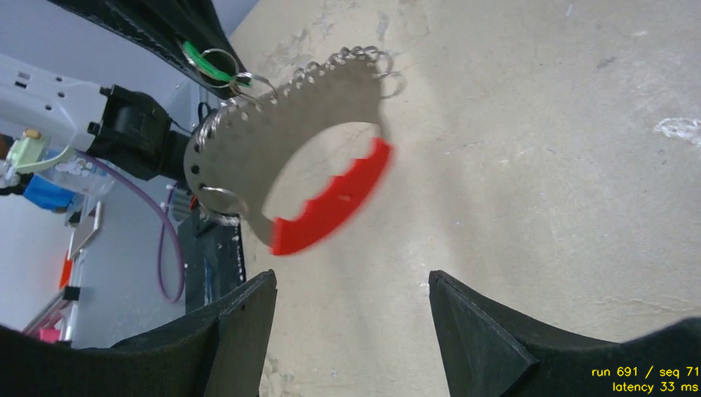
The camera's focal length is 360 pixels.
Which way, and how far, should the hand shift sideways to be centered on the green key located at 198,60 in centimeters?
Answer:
For the green key located at 198,60: 6.8 centimeters left.
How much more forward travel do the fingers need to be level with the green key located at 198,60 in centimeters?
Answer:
Looks like 7.9 centimeters.
